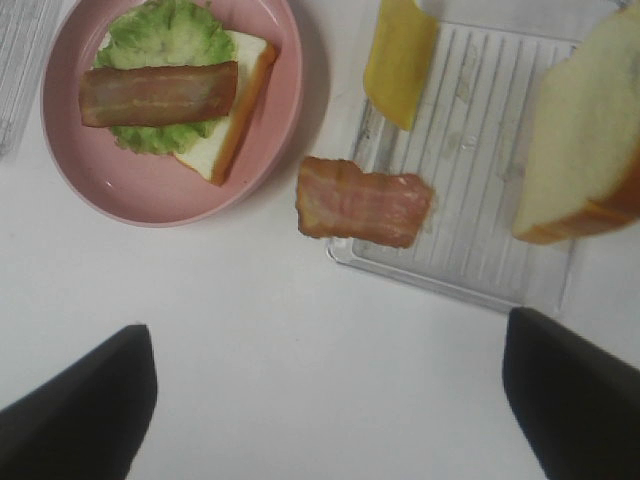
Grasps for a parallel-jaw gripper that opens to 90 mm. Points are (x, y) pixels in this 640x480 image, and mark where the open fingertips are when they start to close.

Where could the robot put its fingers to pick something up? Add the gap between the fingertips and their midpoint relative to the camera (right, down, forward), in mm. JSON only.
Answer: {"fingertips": [[308, 254], [328, 141]], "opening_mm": 66, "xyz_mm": [-1, -14, 284]}

